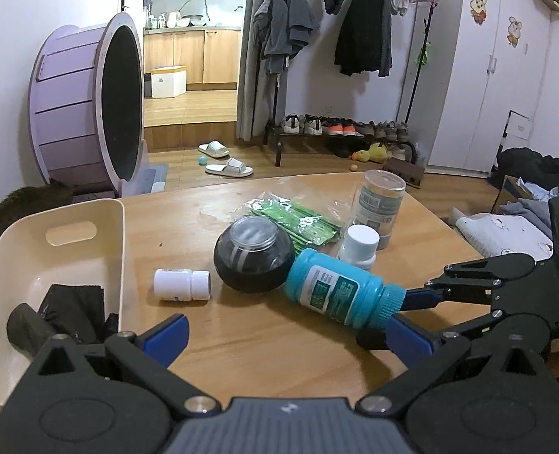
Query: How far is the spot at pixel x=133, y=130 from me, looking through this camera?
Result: About 144.7 cm.
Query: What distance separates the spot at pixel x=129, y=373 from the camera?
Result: Estimated at 7.1 cm.
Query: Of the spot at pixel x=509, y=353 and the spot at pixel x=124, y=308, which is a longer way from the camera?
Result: The farther one is the spot at pixel x=124, y=308.
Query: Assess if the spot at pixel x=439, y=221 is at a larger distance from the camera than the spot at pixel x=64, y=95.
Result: no
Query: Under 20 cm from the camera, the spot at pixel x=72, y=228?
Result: no
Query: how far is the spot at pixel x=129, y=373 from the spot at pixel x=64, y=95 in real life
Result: Around 103.7 cm, point to point.
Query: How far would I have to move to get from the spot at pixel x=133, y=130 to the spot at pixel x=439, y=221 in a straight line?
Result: Close to 155.6 cm.
